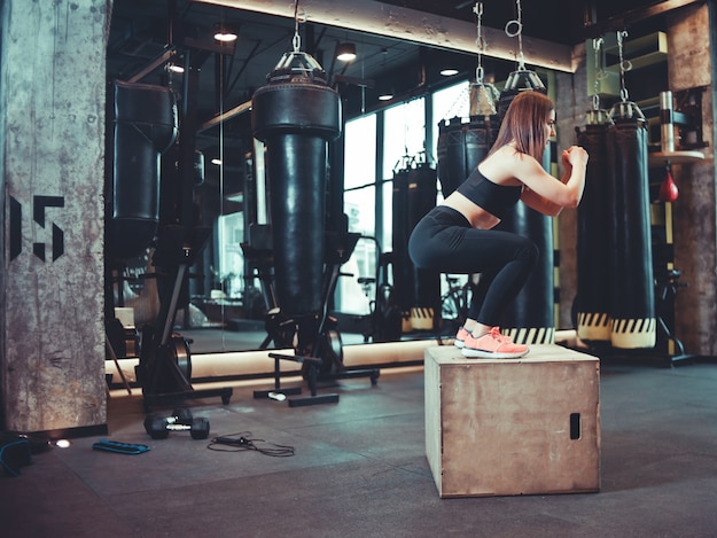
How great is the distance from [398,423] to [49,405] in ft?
6.42

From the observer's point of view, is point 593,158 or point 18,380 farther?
point 593,158

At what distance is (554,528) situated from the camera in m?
2.37

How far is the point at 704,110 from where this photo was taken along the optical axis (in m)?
7.06

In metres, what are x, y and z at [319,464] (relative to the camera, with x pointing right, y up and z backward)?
(-0.18, -0.90, -3.32)

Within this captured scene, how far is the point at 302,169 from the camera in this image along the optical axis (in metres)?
4.20

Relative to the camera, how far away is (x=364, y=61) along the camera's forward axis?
281 inches

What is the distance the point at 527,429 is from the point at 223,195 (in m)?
4.01

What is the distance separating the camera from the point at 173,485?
9.81ft

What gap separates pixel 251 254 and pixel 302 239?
4.61ft

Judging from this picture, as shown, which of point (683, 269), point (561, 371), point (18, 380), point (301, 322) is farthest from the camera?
point (683, 269)

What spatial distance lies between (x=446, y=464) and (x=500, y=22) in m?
5.93

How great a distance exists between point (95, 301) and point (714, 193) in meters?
5.86

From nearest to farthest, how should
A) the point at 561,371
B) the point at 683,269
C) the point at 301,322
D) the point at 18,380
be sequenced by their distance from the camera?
the point at 561,371, the point at 18,380, the point at 301,322, the point at 683,269

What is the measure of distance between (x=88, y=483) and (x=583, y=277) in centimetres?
459

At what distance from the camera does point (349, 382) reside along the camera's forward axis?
6.07m

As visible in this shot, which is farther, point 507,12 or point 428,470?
point 507,12

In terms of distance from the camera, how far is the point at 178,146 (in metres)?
5.03

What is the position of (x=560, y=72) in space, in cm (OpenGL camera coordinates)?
(227, 220, -812)

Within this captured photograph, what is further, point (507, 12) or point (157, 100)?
point (507, 12)

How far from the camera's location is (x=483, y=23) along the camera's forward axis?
7433mm

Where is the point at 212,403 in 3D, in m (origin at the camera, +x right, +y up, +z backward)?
(-1.04, -0.95, -5.13)

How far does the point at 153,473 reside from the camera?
321 cm
